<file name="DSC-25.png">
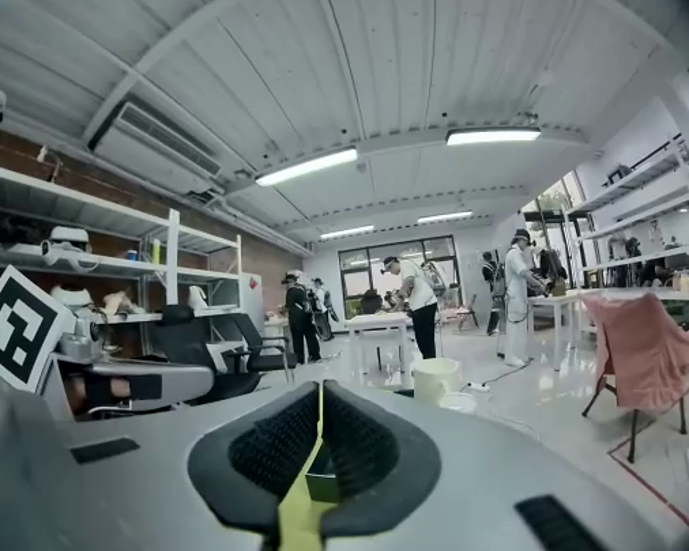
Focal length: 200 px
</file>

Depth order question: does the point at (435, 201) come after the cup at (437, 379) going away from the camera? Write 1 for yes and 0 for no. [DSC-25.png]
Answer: 1
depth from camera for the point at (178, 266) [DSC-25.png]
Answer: 7.5 feet
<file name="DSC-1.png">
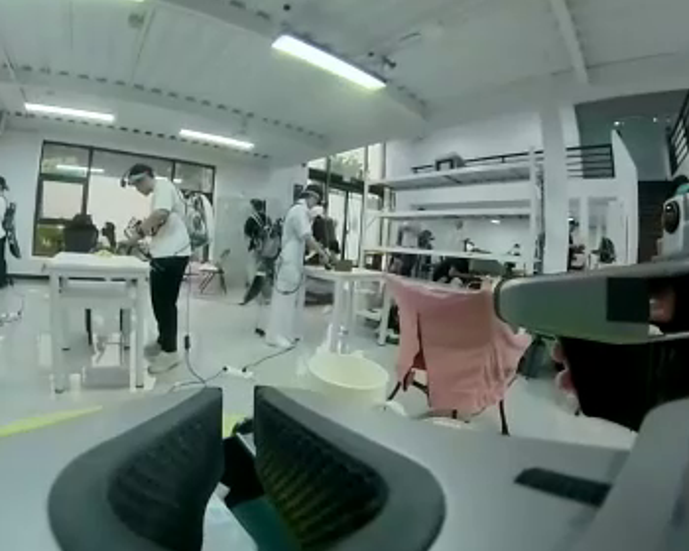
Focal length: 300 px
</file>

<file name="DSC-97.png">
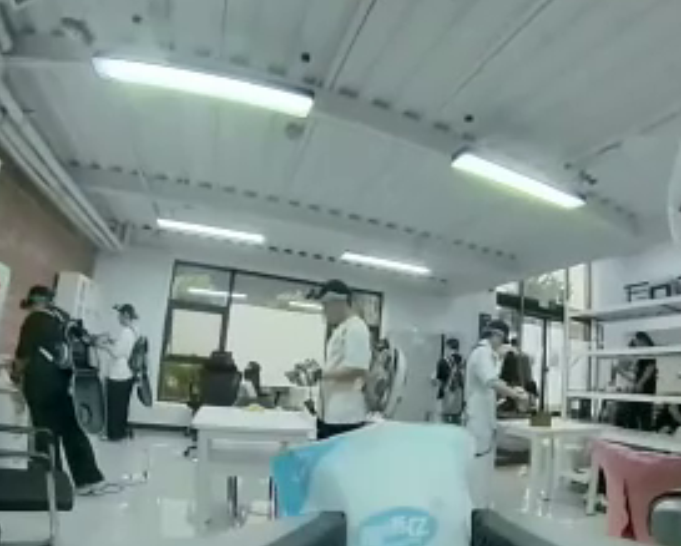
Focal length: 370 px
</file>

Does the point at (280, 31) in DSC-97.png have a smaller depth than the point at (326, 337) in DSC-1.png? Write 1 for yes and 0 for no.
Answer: 1
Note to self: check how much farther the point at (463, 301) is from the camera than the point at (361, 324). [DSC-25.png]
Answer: 11.8 feet
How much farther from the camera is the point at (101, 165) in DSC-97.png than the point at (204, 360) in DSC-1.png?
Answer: 5.6 feet
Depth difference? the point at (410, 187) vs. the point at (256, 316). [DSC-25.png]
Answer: 2.9 feet
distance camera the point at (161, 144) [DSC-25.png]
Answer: 4.6 feet
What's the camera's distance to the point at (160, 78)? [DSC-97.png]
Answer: 6.7 feet
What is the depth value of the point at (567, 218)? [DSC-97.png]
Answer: 12.9 feet
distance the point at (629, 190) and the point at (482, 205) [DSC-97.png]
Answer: 5.2 feet
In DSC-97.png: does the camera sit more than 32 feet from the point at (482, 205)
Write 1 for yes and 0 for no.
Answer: 0
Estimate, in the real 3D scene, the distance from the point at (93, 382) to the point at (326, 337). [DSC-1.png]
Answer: 8.0 feet
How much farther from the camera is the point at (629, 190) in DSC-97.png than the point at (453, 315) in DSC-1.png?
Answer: 5.5 feet
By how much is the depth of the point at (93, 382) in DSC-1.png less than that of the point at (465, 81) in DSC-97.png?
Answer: 2.9 feet
